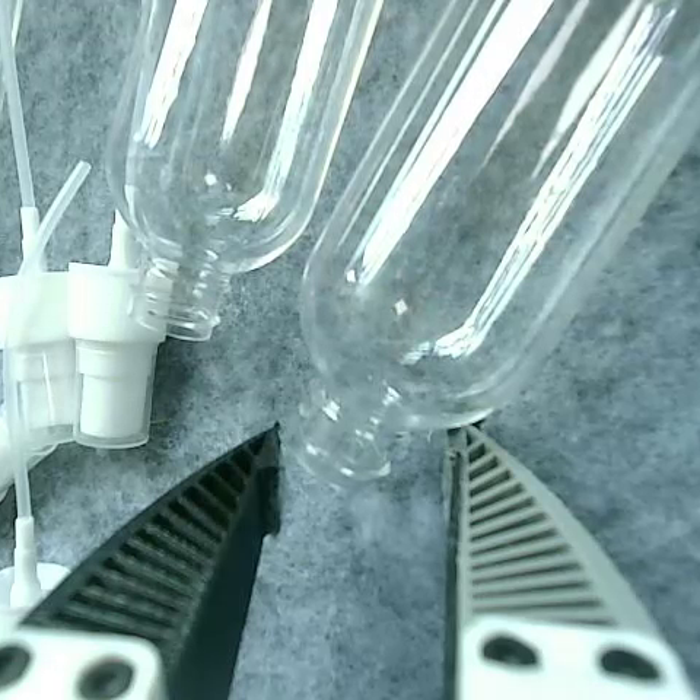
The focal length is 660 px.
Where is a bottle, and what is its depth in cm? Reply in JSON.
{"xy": [541, 117], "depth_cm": 10.9}
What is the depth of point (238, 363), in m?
0.135
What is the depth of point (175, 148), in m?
0.137
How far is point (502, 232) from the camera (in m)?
0.113
